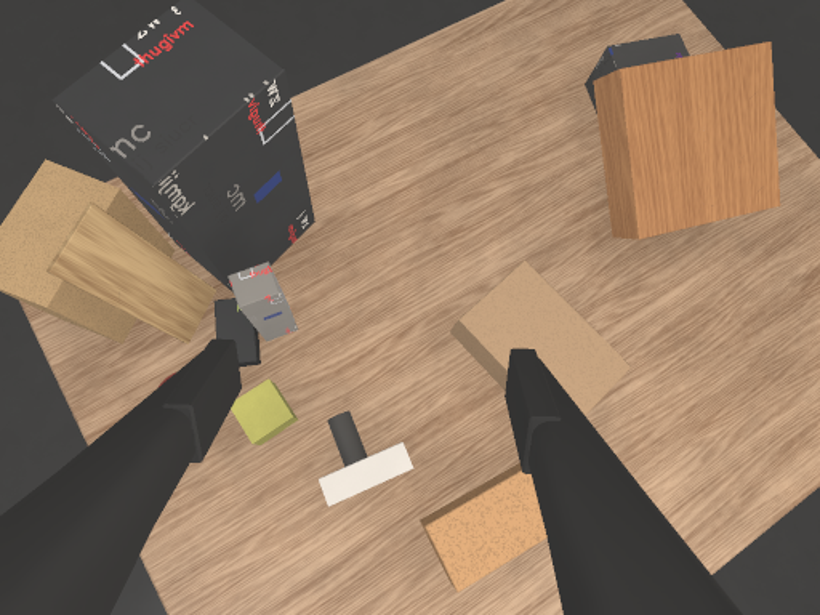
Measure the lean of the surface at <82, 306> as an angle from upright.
0 deg
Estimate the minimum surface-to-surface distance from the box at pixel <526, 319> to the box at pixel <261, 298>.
13.1 cm
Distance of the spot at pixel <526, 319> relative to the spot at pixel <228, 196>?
24.2 cm
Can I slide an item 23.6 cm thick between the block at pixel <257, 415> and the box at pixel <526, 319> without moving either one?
No
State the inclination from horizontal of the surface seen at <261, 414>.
0 deg
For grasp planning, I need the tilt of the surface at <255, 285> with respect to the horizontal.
0 deg
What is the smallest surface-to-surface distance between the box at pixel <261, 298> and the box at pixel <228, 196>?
2.3 cm
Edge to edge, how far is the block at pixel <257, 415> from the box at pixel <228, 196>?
8.2 cm
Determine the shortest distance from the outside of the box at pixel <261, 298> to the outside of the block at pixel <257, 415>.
3.7 cm
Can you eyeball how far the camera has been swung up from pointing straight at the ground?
16 deg
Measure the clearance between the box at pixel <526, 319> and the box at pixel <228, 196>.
15.8 cm
